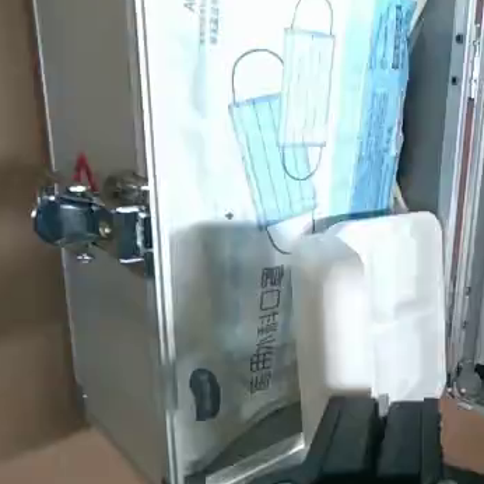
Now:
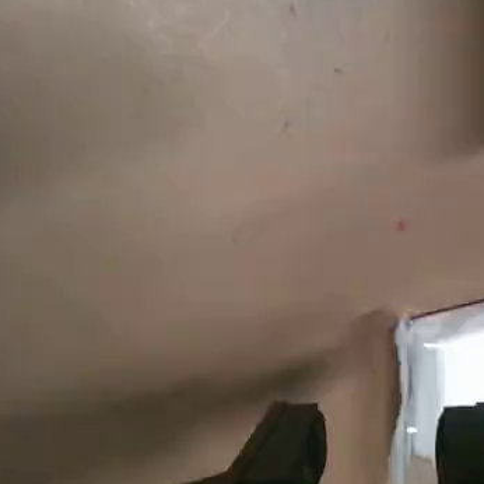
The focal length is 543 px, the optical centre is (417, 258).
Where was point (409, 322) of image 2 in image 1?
out of view
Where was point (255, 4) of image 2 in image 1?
out of view
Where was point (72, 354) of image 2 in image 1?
out of view
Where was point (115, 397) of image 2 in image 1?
out of view
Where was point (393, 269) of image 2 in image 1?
out of view
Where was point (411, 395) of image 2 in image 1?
out of view
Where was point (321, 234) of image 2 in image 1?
out of view
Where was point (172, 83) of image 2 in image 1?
out of view
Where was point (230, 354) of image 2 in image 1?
out of view
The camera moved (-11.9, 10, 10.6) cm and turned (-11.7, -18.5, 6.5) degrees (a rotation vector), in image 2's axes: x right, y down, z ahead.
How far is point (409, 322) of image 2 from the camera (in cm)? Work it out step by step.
Match in image 1: out of view, so can't triangulate
Depth ≈ 22.9 cm
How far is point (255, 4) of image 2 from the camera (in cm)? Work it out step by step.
Match in image 1: out of view, so can't triangulate
Depth ≈ 16.1 cm
